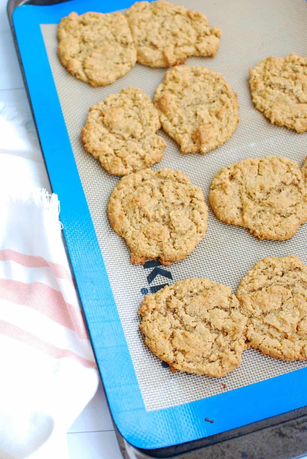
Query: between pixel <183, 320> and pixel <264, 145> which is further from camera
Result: Pixel <264, 145>.
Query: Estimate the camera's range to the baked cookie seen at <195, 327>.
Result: 47.2 cm.
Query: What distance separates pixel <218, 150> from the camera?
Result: 54.8 cm.
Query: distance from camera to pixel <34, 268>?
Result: 50.3 cm.
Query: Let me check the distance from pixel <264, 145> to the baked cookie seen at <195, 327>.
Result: 16.7 cm.
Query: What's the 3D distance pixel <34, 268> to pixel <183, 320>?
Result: 11.7 cm.
